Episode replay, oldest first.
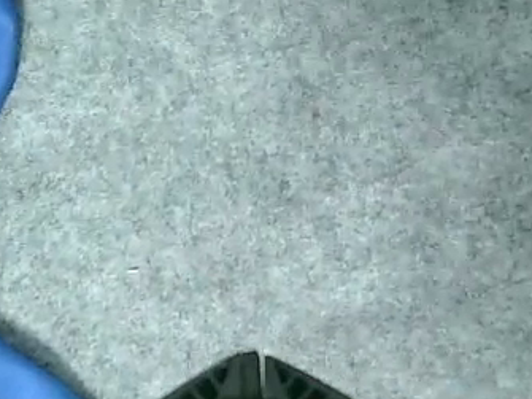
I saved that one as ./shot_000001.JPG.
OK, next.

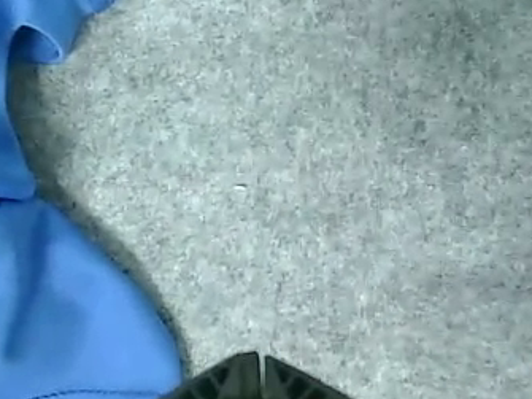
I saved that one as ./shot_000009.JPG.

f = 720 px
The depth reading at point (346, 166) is 23.1 cm.
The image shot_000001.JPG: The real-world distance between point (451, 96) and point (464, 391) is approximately 10.2 cm.
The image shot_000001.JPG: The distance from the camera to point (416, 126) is 23.9 cm.
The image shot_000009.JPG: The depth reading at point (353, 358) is 23.9 cm.
